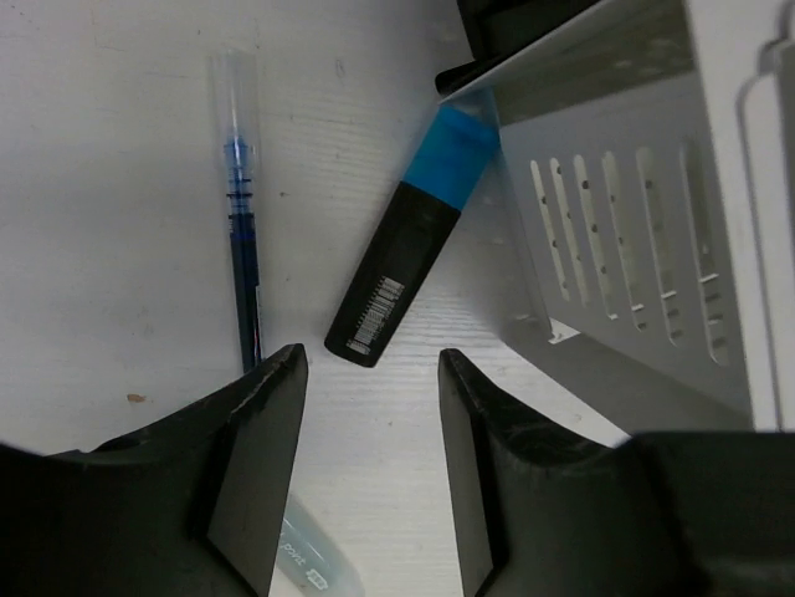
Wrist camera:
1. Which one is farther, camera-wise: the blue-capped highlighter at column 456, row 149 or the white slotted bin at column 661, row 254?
the blue-capped highlighter
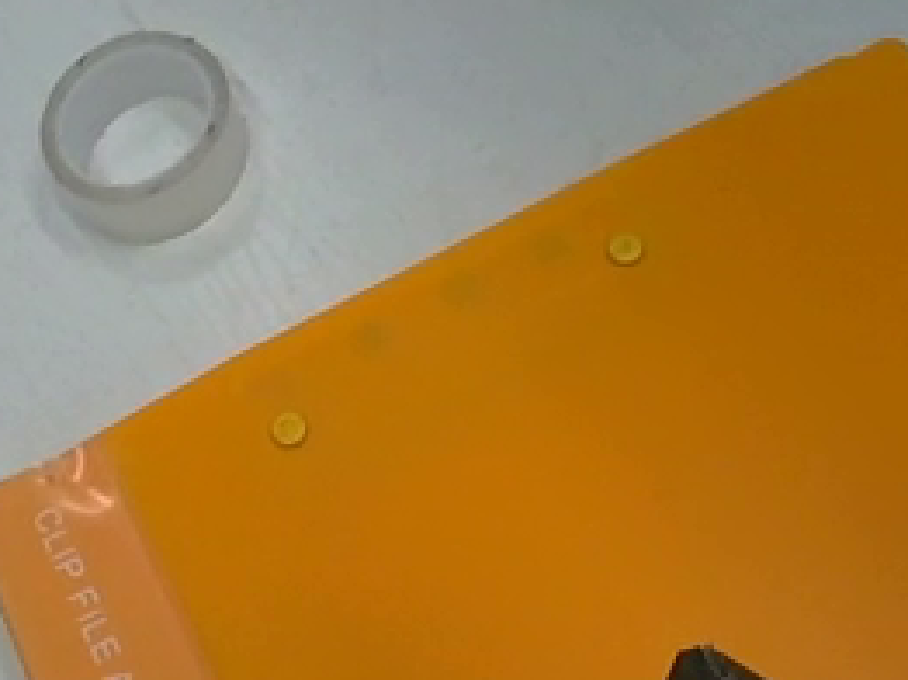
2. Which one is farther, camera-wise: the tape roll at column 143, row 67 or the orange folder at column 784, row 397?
the tape roll
